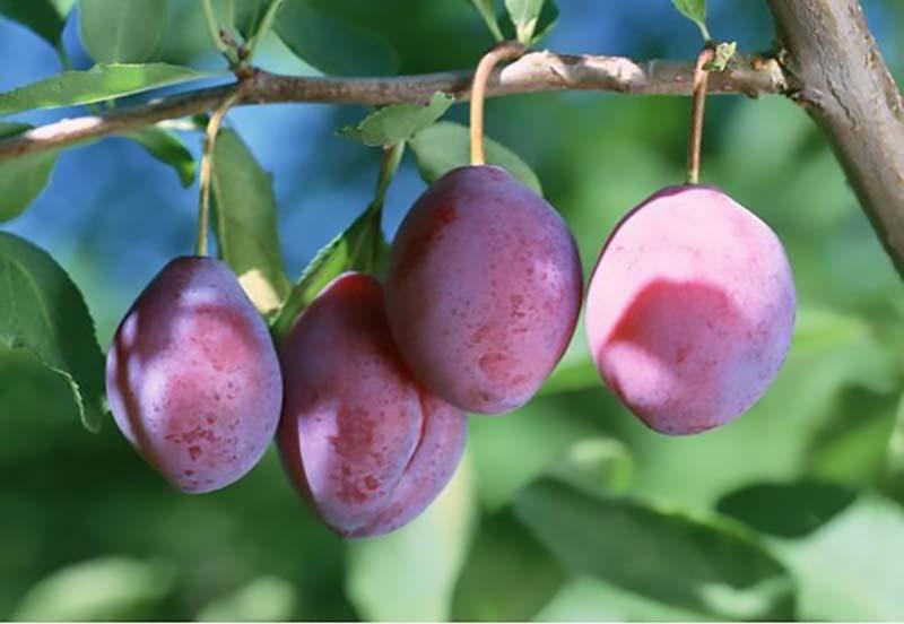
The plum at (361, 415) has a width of 3 cm.
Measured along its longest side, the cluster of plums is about 12 cm.
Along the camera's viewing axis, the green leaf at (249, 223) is 43 cm out.
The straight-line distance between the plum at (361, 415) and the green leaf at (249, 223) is 7 cm.
